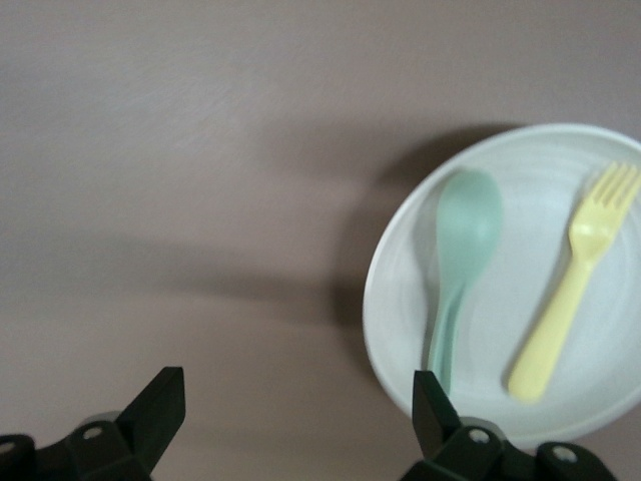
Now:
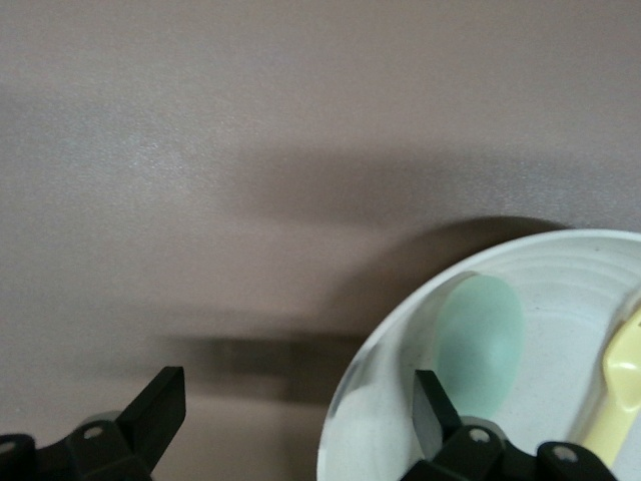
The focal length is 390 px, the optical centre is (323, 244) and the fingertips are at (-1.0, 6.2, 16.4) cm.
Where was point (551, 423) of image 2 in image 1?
[529, 286]
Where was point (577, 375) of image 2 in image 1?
[548, 246]
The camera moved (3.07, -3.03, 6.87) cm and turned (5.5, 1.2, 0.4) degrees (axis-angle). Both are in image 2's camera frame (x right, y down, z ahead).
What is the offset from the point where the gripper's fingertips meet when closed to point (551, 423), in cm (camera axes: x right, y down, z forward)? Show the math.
Match in image 1: (529, 286)
Lens distortion: small
With the camera's turn undone = (529, 286) rotated by (-5.5, -1.2, -0.4) degrees = (522, 322)
Parallax in y = 322 - 423 = -101 px
Pixels from centre = 322 - 244 = 78 px
Depth = (focal length · move down - pixels from centre · move ahead) / parallax = (390 · (-3.03) - 78 · 6.87) / (-101) = (-1181.7 - 535.86) / (-101) = -1717.56 / (-101) = 17.0 cm
Right of the camera ≈ 10.1 cm
Down from the camera ≈ 7.9 cm
Offset = (right, down, depth) - fingertips = (10.1, 7.9, 17.0) - (-1.0, 6.2, 16.4) = (11.1, 1.7, 0.6) cm
Between the fingers? no
